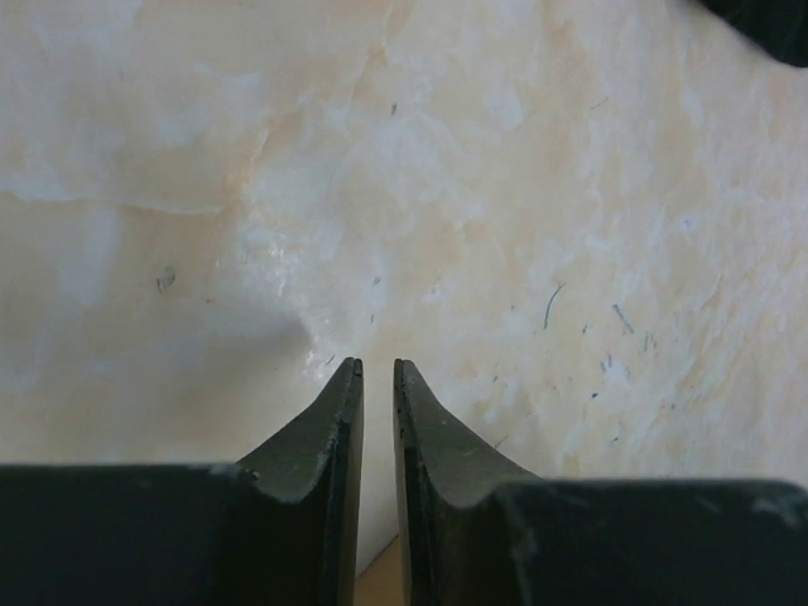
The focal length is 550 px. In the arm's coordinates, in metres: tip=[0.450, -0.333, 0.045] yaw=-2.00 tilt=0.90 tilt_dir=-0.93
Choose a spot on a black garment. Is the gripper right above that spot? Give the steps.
Black garment: at (802, 30)
Going straight down, the gripper lands at: (332, 356)
Error right in the image ≈ 0.277 m
Error up in the image ≈ 0.151 m
Image right, in the arm's axes = (cos(yaw), sin(yaw)) = (cos(-2.00), sin(-2.00)) = (-0.416, -0.909)
Image up, in the arm's axes = (-sin(yaw), cos(yaw)) = (0.909, -0.416)
Move = error right · image right + error up · image up = 0.277 · (-0.416, -0.909) + 0.151 · (0.909, -0.416) = (0.022, -0.315) m
Goal = tip + move = (0.450, -0.333) + (0.022, -0.315) = (0.472, -0.648) m
Length of the move = √(0.022² + (-0.315)²) = 0.316 m
Lined up (within 0.02 m)? 0.316 ≥ 0.02, so no
